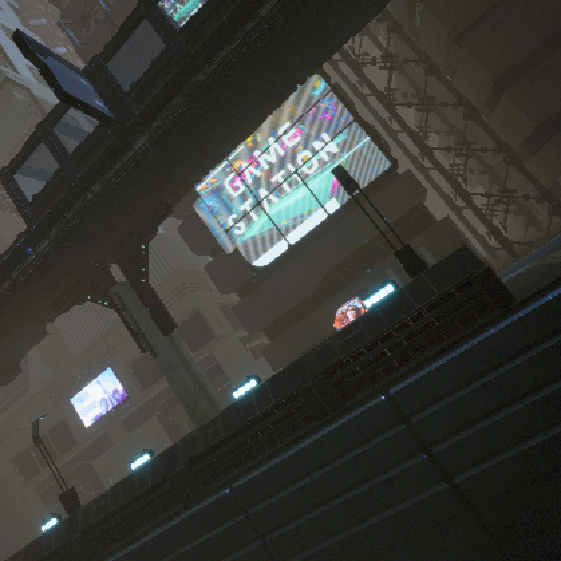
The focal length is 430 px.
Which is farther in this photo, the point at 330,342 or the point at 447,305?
the point at 330,342

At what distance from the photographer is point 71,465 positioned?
111ft

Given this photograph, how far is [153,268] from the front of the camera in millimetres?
31537

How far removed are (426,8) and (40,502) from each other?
44.6m

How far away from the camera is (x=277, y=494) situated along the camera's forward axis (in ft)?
43.3

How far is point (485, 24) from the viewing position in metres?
23.0

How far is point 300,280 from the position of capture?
23.9 m

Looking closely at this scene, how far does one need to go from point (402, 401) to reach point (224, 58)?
12176 mm

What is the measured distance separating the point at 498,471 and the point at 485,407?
1.70 m

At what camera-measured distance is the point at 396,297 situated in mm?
13258

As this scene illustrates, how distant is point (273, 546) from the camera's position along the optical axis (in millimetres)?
13153

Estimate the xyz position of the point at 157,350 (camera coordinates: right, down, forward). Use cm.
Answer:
(-528, 299, 1763)

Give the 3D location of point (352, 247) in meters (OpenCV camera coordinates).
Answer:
(3.68, -1.69, 23.23)

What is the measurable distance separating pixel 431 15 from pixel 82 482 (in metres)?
39.5

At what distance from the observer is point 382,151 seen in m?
22.6

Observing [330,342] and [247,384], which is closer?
[330,342]

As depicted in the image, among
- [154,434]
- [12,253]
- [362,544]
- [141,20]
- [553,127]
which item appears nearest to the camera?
[362,544]

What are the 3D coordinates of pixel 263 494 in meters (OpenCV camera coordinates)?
(-0.59, 6.84, 13.25)

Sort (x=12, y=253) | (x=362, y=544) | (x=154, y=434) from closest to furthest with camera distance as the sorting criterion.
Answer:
1. (x=362, y=544)
2. (x=12, y=253)
3. (x=154, y=434)

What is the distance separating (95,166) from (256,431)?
36.3 feet

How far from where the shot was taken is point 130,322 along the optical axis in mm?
17701

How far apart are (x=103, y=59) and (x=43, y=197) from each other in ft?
18.6

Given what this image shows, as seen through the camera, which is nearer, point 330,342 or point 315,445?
point 315,445
